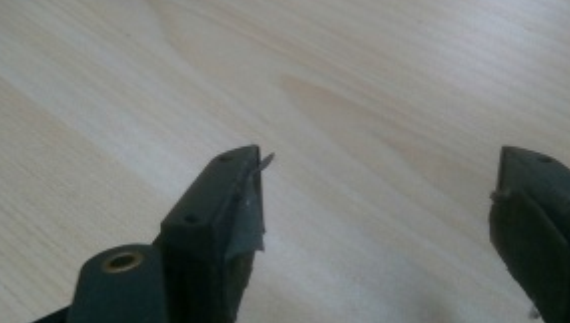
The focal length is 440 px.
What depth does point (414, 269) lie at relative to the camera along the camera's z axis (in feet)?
0.435

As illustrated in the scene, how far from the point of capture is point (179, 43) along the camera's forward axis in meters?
0.187

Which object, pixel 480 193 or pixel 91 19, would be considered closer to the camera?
pixel 480 193

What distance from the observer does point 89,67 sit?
18.3 centimetres

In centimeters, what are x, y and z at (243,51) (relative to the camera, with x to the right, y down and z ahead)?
(-1.6, -4.6, 18.3)

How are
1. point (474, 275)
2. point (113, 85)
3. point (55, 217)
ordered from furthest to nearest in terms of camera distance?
point (113, 85) > point (55, 217) > point (474, 275)

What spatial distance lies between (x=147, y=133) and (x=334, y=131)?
68 mm

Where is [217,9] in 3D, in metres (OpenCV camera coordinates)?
(-0.029, -0.068, 0.196)

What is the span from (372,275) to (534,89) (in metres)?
0.100

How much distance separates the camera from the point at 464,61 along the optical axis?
0.561ft

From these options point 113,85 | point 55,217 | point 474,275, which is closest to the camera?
point 474,275

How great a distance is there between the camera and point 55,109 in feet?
0.569

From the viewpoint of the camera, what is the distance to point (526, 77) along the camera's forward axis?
0.540 ft

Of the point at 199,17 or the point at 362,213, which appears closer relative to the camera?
the point at 362,213

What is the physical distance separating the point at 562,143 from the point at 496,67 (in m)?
0.041

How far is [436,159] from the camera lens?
150 millimetres

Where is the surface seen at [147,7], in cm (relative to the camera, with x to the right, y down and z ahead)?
(-6.0, -6.9, 19.9)

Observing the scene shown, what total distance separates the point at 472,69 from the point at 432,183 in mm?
57

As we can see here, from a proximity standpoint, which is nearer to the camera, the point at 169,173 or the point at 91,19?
the point at 169,173

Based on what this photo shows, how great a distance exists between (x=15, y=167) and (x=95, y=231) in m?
0.041

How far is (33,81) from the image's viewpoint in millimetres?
181

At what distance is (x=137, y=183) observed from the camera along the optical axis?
155 millimetres

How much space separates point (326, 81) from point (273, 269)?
76 millimetres
